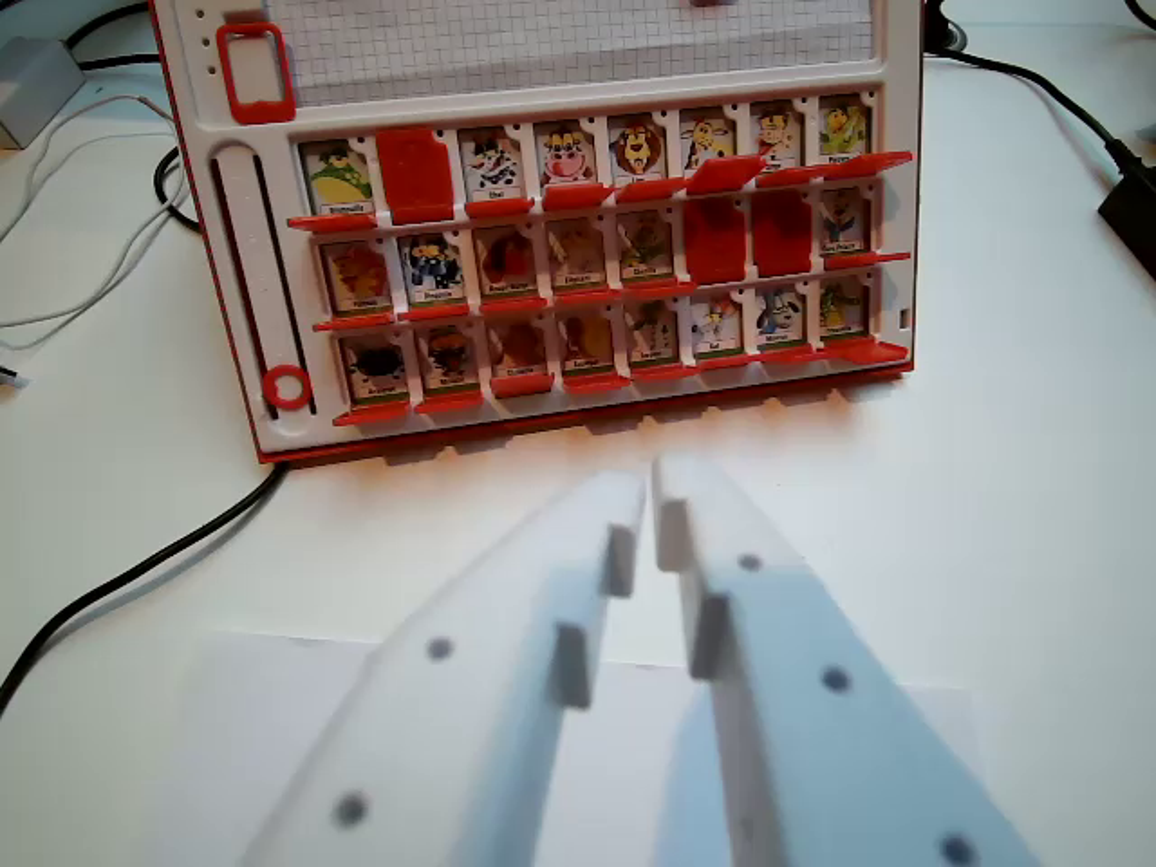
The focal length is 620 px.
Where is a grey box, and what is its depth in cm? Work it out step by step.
Location: (27, 82)
Endpoints: (42, 38), (42, 129)
Span in pixels = 129 - 38 = 91 px
True span ≈ 6.3 cm
Depth = focal length · true span / span in pixels = 620 · 6.3 / 91 = 42.9 cm
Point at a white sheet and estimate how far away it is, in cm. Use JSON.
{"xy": [235, 721], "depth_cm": 22.7}
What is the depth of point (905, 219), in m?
0.28
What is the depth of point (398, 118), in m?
0.25
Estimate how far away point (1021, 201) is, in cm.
37.5
